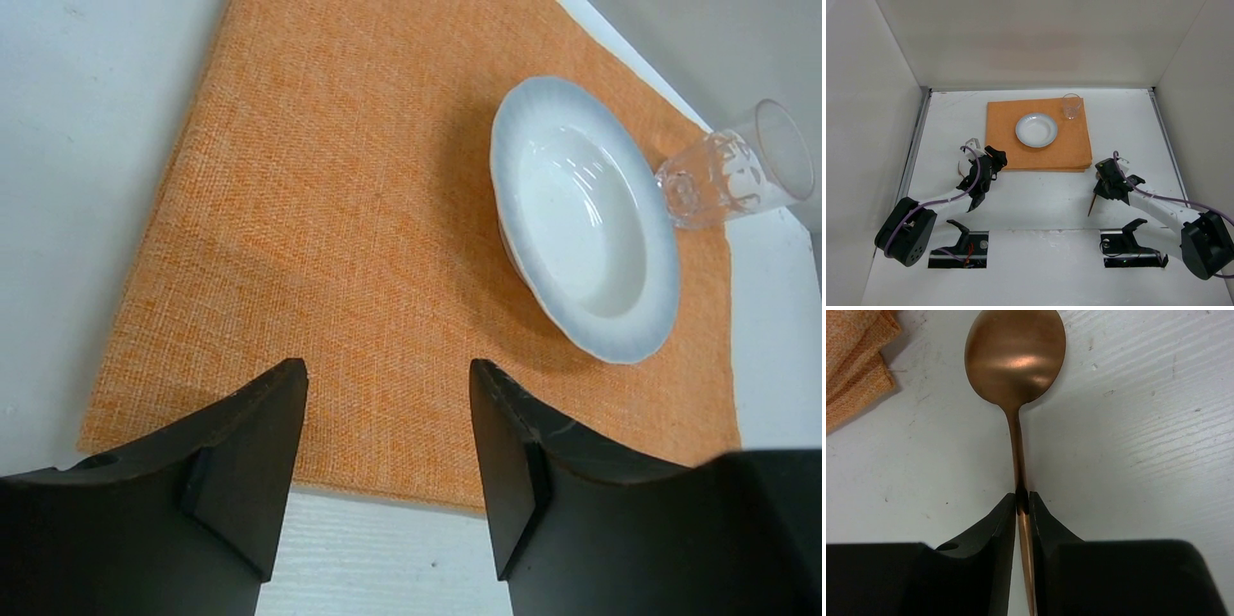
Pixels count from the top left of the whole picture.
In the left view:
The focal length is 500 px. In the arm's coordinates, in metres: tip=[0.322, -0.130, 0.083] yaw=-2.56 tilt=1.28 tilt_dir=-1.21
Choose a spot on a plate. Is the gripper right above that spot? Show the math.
Plate: pixel (585, 238)
Going straight down, the gripper lands at: (306, 398)
Error right in the image ≈ 0.193 m
Error up in the image ≈ 0.124 m
Image right, in the arm's axes = (cos(yaw), sin(yaw)) = (cos(-2.56), sin(-2.56)) = (-0.836, -0.549)
Image up, in the arm's axes = (-sin(yaw), cos(yaw)) = (0.549, -0.836)
Move = error right × image right + error up × image up = 0.193 × (-0.836, -0.549) + 0.124 × (0.549, -0.836) = (-0.093, -0.210) m
New position = tip + move = (0.322, -0.130) + (-0.093, -0.210) = (0.229, -0.340) m
Distance to move = √((-0.093)² + (-0.210)²) = 0.230 m
Lined up (within 0.02 m)? 0.230 ≥ 0.02, so no
